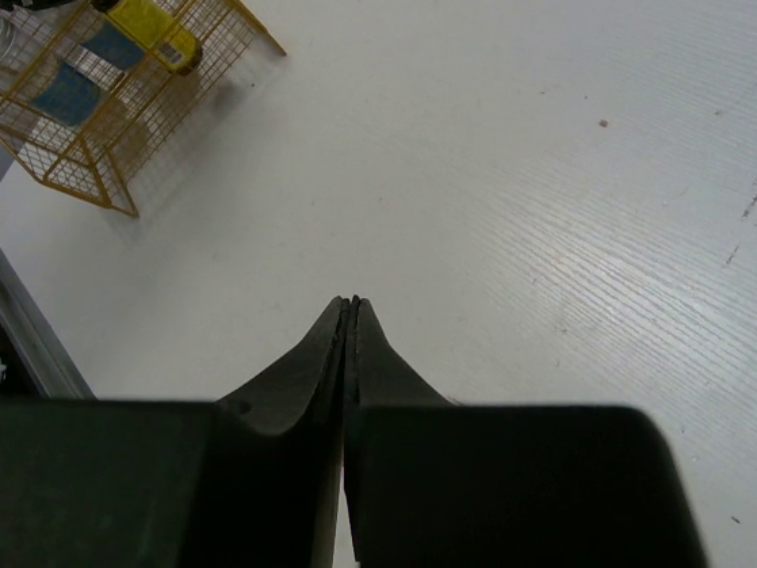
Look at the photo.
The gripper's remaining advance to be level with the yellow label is 0.38 m.
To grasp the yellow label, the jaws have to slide left.
